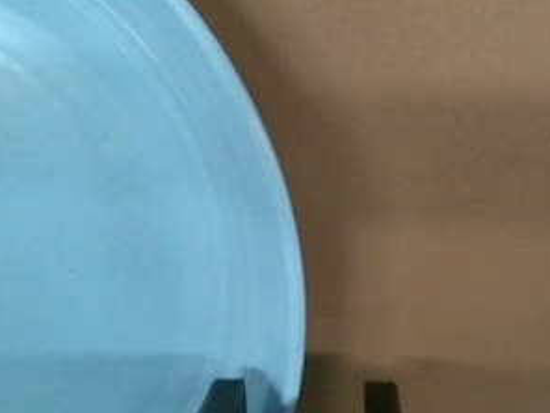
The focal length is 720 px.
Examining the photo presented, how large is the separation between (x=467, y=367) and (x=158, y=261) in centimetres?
7.6

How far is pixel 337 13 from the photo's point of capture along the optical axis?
154 mm

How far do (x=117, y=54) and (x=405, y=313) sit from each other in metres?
0.086

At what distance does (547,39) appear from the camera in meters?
0.150

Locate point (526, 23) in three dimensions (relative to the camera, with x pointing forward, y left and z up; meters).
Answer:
(0.150, -0.055, 0.040)

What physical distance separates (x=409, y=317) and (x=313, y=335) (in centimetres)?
2.3

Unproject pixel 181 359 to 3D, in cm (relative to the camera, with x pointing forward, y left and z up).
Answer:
(16.8, 2.1, -3.4)

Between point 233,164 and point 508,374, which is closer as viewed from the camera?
point 233,164

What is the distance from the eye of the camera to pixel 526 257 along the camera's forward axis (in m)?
0.162

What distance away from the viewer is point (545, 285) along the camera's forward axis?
163 millimetres

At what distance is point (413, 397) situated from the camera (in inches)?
6.82

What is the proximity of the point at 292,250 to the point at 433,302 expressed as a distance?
0.144 feet

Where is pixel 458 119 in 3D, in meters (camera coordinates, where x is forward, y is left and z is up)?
(0.156, -0.041, 0.019)

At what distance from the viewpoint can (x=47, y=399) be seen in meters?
0.176

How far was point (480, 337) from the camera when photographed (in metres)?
0.168

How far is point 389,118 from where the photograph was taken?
158 millimetres

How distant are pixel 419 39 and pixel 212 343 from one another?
81 mm

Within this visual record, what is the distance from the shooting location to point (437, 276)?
165 mm

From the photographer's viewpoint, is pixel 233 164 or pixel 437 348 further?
pixel 437 348
